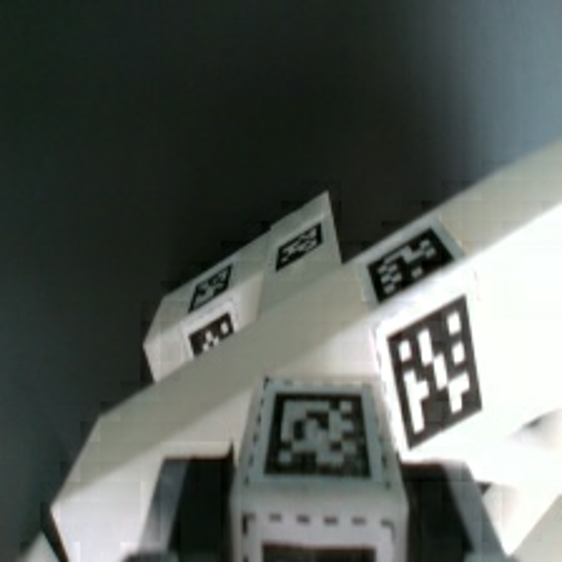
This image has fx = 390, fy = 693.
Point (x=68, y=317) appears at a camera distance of 8.3 inches.
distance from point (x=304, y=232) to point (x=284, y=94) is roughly 1.7 inches
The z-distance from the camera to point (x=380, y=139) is 7.4 inches.
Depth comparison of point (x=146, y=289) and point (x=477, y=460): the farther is point (x=146, y=289).
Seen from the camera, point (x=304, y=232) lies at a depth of 6.7 inches.
